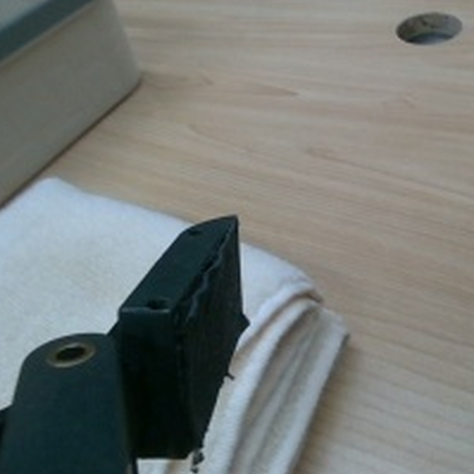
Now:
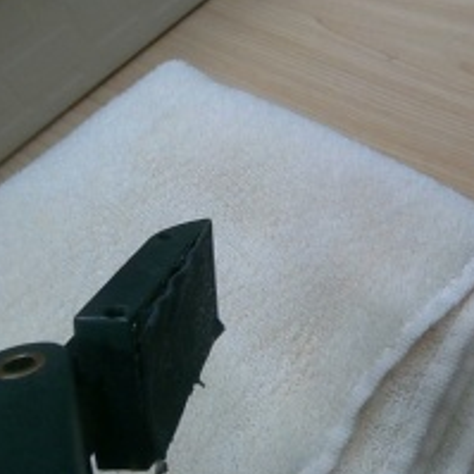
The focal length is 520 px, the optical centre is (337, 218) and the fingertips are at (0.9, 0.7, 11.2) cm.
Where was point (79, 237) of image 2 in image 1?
out of view
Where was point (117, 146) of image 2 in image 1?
out of view
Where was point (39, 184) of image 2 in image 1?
out of view
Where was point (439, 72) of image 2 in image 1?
[289, 158]
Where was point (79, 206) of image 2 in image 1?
out of view
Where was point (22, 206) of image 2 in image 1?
out of view
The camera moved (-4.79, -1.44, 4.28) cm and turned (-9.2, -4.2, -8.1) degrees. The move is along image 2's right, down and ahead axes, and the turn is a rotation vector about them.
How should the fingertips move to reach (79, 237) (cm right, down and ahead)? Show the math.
Same point in image 1: out of view, so can't triangulate
Estimated depth ≈ 15.1 cm
Right of the camera = (x - centre x) × depth / focal length = (79 - 337) × 15.1 / 520 = -7.5 cm
Down from the camera = (y - centre y) × depth / focal length = (237 - 218) × 15.1 / 520 = 0.6 cm
Offset = (right, down, depth) - fingertips = (-7.5, 0.6, 15.1) - (0.9, 0.7, 11.2) = (-8.4, -0.1, 3.9) cm
Between the fingers? no
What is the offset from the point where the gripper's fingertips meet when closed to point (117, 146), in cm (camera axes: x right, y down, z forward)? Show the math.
Same point in image 1: out of view, so can't triangulate
Estimated depth ≈ 16.6 cm
Right of the camera = (x - centre x) × depth / focal length = (117 - 337) × 16.6 / 520 = -7.0 cm
Down from the camera = (y - centre y) × depth / focal length = (146 - 218) × 16.6 / 520 = -2.3 cm
Offset = (right, down, depth) - fingertips = (-7.0, -2.3, 16.6) - (0.9, 0.7, 11.2) = (-7.9, -3.0, 5.4) cm
Between the fingers? no
